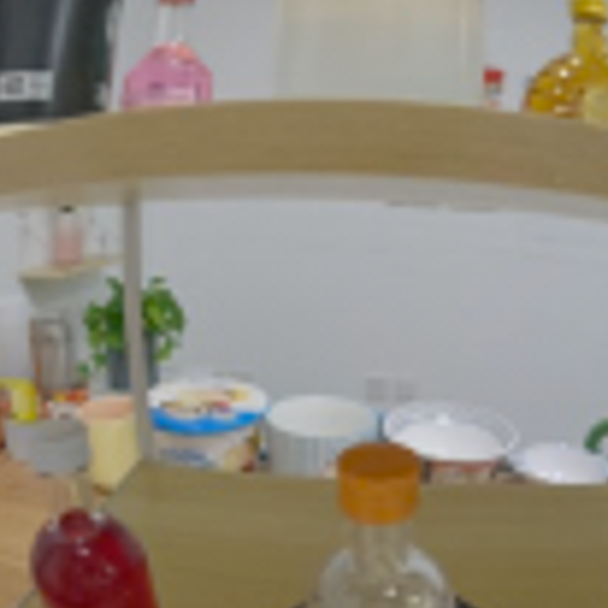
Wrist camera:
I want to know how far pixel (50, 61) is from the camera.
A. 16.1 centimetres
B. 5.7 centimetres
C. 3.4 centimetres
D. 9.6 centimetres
D.
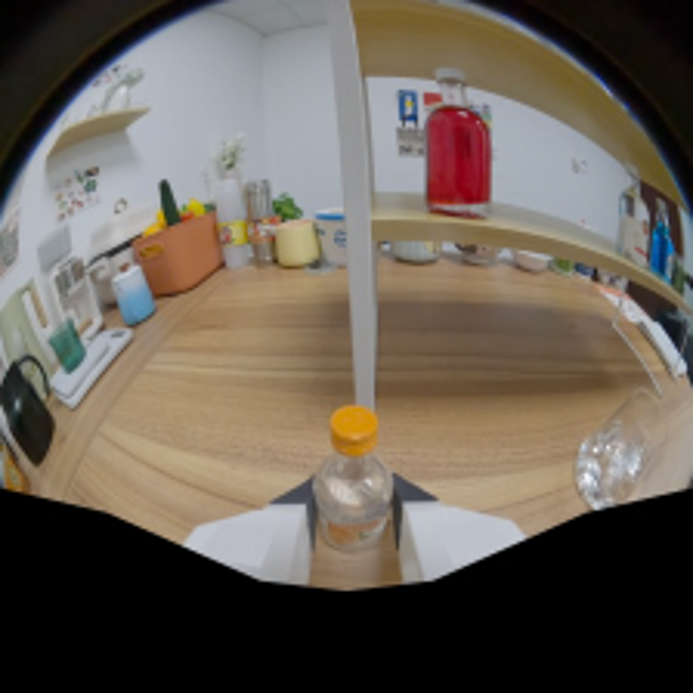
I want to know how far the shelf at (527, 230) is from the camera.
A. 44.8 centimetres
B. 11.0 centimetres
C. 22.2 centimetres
B.
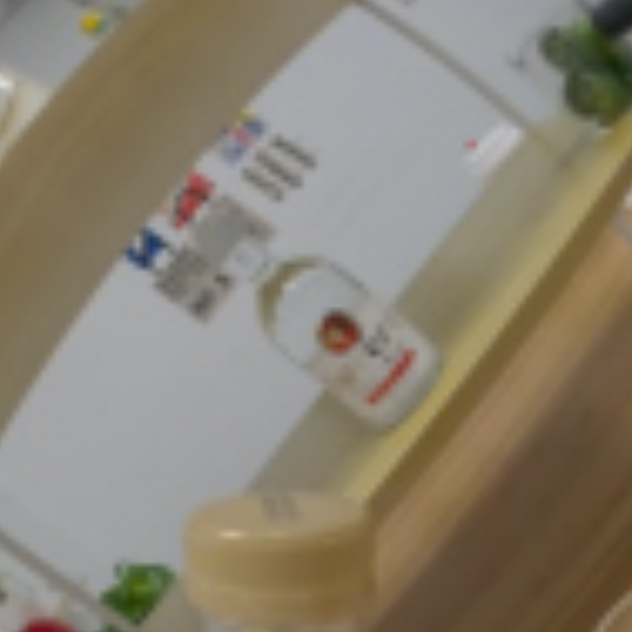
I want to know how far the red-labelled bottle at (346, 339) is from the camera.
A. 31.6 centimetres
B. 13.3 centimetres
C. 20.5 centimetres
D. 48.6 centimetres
C.
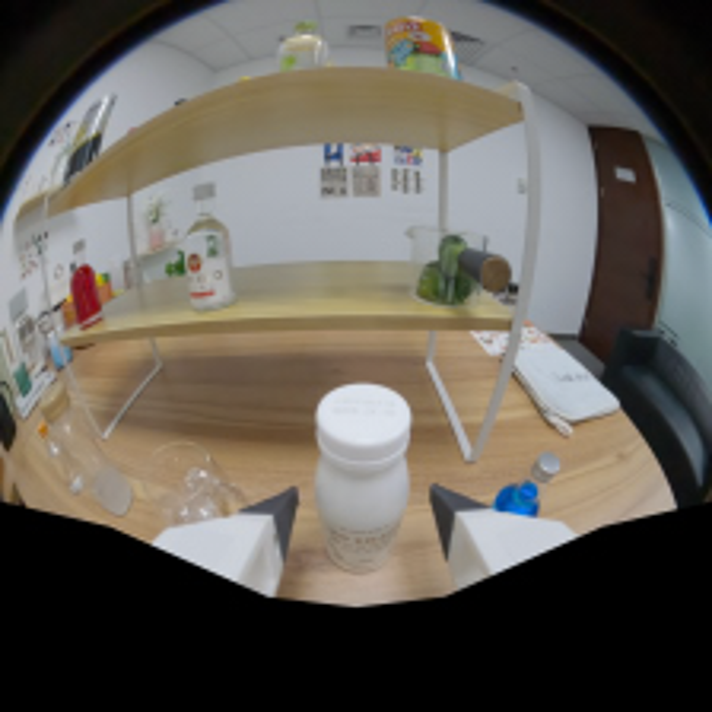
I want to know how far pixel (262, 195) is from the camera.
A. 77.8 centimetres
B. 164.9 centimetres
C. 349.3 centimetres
B.
